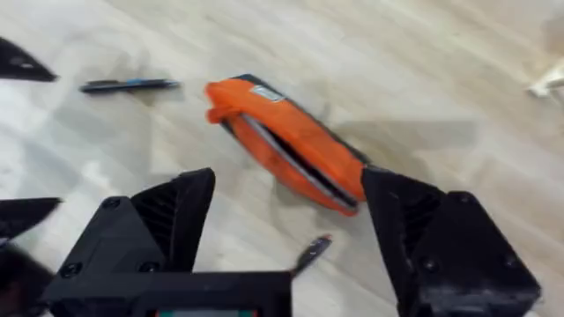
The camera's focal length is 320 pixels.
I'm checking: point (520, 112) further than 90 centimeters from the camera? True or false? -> False.
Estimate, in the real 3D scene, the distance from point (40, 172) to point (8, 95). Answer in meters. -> Somewhere around 0.125 meters.
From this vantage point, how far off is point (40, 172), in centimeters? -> That's 47.4 centimeters.
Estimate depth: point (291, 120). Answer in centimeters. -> I'd estimate 34.2 centimeters.
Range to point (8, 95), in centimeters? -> It's roughly 47.8 centimeters from the lens.
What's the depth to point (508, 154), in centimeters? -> Around 39.6 centimeters.
